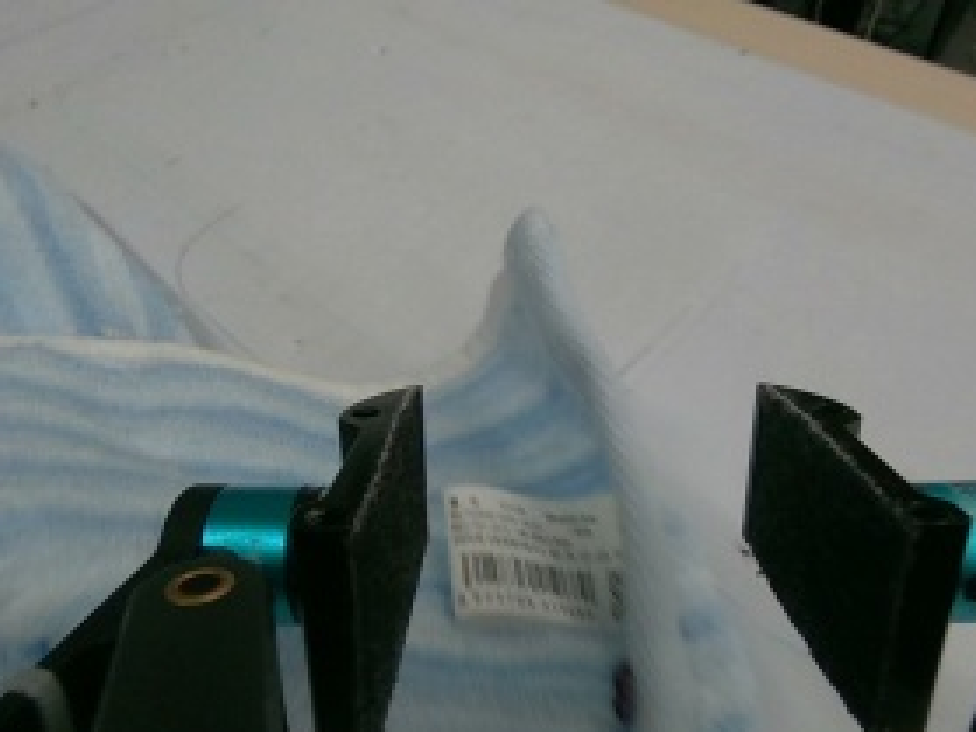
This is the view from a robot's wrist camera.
Q1. Am I right that the white tag at (533, 548) is wider than 0.091 meters?
a) No
b) Yes
A1. a) No

Q2. How far off is the white tag at (533, 548) from whoever took this picture?
a) 0.109 meters
b) 0.162 meters
A2. b) 0.162 meters

